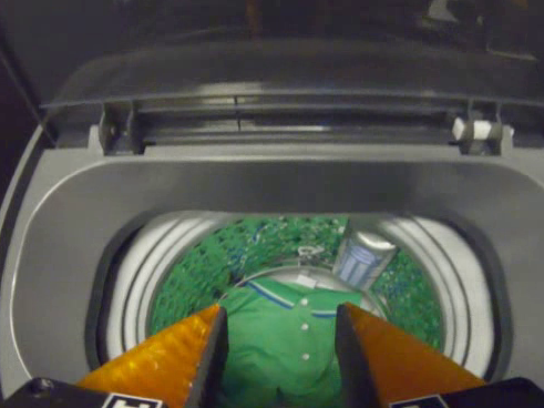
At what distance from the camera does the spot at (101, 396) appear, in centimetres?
7.1 cm from the camera.
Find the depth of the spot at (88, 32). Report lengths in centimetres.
The depth is 15.2 cm.
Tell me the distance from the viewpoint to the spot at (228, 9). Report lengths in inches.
Roughly 5.7 in.
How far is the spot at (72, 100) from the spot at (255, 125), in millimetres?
~120 mm
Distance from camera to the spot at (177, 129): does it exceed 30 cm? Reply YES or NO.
NO
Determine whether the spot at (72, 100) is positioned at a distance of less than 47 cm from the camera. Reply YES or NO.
YES
